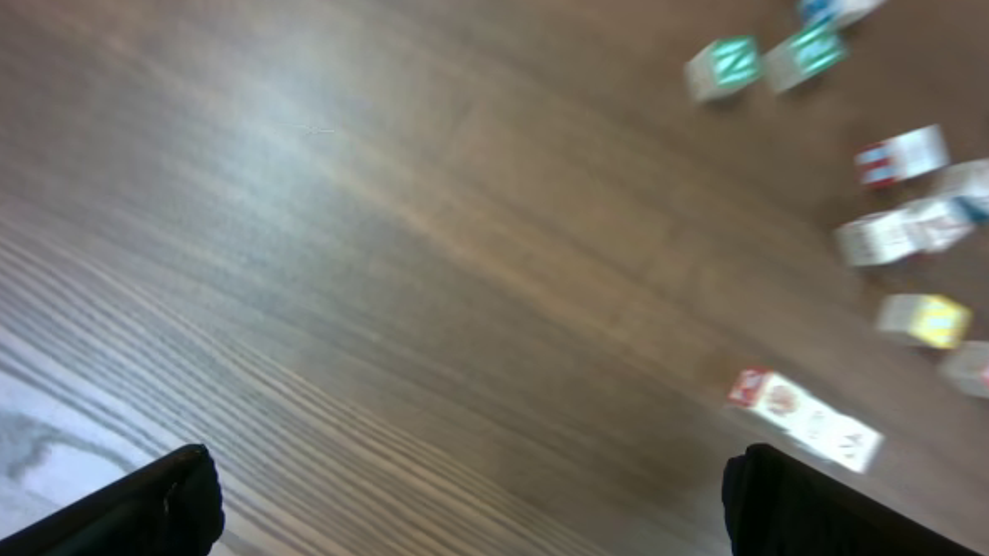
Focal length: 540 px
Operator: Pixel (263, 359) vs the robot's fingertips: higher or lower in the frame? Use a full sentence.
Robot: In the frame, pixel (263, 359) appears higher than the robot's fingertips.
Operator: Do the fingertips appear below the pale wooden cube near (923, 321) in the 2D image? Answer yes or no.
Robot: Yes.
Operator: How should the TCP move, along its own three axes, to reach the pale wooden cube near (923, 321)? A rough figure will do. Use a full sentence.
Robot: The gripper should go 30 cm to the right, 11 cm down and 25 cm forward.
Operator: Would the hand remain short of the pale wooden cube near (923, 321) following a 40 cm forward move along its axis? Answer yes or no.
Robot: No.
